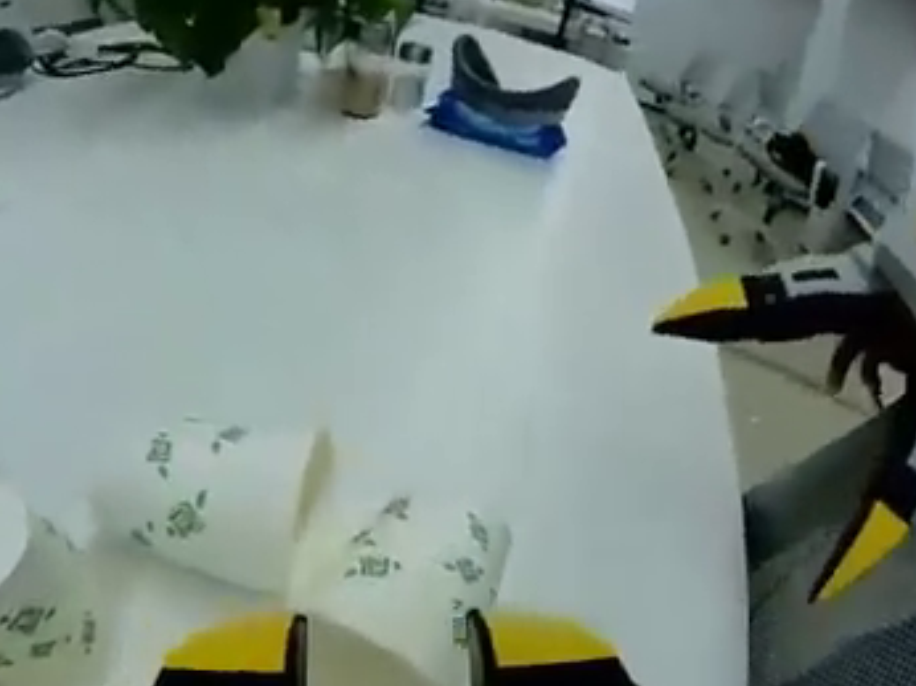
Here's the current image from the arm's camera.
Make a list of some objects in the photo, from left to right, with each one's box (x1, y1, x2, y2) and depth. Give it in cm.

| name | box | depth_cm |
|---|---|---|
| white paper cup | [93, 418, 331, 596] | 17.7 |
| blue tissue pack | [426, 90, 567, 159] | 65.6 |

